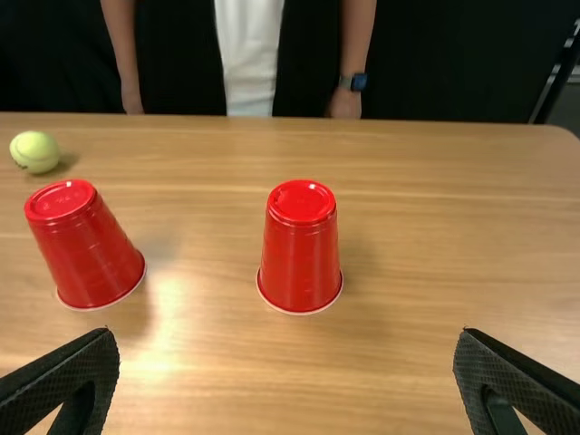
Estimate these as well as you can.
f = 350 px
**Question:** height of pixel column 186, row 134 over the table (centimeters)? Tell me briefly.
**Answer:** Pixel column 186, row 134 is 0.0 cm above the table.

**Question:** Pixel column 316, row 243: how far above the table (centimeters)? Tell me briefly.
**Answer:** Relative to the table, the height of pixel column 316, row 243 is 8.8 cm.

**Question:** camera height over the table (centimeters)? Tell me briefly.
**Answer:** The lens's height over the table is 31.4 cm.

